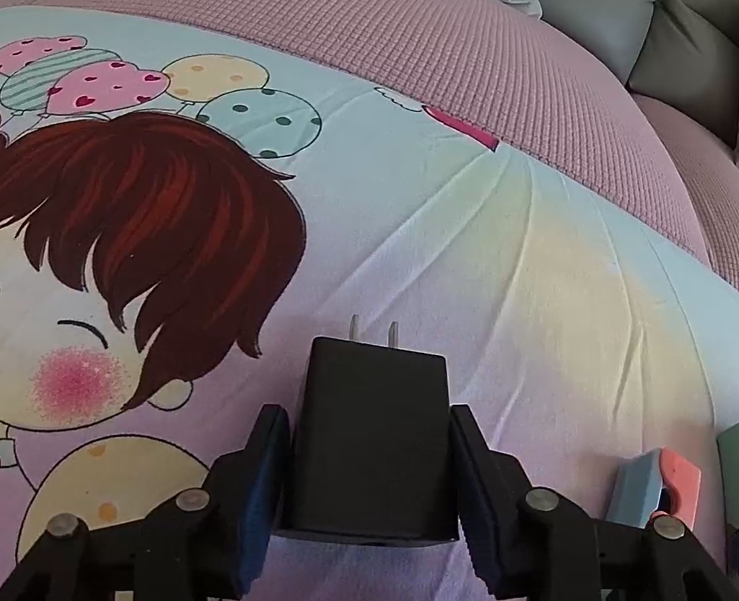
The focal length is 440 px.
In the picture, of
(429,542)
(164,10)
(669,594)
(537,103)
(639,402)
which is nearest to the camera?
(669,594)

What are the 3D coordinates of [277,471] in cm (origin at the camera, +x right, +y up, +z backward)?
(-2.1, -4.0, -9.6)

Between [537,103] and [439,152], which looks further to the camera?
[537,103]

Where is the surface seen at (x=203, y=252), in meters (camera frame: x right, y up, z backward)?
(-0.055, 0.016, -0.139)

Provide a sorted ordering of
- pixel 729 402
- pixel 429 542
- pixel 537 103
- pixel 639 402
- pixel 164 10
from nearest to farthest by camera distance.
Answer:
pixel 429 542 < pixel 639 402 < pixel 729 402 < pixel 164 10 < pixel 537 103

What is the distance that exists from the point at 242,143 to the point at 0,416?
0.141m

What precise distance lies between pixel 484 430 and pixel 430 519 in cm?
5.0

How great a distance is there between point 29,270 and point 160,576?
0.111 m

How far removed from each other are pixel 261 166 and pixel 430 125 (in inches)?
4.25

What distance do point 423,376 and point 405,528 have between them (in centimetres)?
3.9

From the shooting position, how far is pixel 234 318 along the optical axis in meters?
0.130

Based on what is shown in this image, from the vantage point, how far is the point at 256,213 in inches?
6.10

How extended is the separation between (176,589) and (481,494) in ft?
0.197

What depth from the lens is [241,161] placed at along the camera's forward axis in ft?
0.552

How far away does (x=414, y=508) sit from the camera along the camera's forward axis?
0.308 ft

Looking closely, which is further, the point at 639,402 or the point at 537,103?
the point at 537,103

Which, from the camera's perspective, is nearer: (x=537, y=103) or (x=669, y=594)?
(x=669, y=594)

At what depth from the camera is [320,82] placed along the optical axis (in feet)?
0.747

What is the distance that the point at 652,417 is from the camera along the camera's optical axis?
16.1cm

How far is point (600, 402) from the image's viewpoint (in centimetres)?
15.7

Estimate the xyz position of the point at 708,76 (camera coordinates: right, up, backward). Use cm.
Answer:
(64.1, 42.4, -57.2)

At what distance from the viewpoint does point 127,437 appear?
10.3 cm

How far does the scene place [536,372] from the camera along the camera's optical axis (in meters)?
0.155
